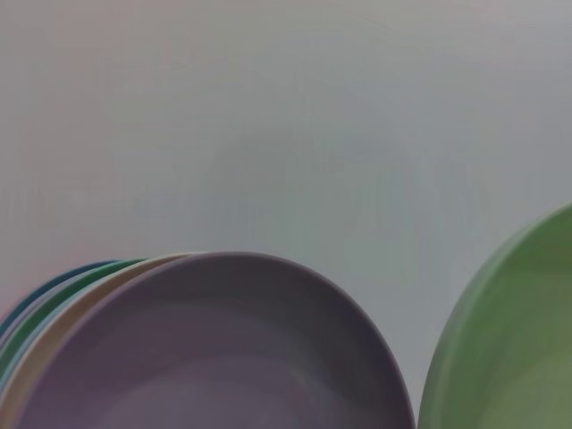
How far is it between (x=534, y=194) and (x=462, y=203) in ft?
0.26

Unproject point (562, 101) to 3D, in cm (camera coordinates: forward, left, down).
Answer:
(56.0, -28.8, -11.8)

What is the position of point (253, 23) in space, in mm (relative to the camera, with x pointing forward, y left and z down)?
(481, 23, -170)

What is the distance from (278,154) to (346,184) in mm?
68

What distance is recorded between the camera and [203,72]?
46.6 cm

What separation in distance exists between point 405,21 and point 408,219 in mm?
190

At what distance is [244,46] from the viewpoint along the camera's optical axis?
47.7cm

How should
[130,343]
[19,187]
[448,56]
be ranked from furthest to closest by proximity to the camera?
[448,56]
[19,187]
[130,343]

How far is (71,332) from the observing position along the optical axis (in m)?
0.23

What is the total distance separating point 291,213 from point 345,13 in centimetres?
19.3

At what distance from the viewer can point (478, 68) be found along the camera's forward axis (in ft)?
1.77

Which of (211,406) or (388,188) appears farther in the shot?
(388,188)

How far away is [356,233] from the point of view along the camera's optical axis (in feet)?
1.60

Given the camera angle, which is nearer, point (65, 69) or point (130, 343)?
point (130, 343)

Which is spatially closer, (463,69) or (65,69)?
(65,69)

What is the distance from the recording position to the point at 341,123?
0.50 meters

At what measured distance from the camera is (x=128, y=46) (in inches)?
17.72

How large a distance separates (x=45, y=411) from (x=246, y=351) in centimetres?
9.8

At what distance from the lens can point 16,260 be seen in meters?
0.41

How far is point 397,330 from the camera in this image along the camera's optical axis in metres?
0.48

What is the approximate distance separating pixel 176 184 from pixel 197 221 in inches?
1.37

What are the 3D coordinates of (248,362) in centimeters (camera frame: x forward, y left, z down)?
(28.5, 1.7, 7.6)

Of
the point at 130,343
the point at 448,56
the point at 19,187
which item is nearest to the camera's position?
the point at 130,343
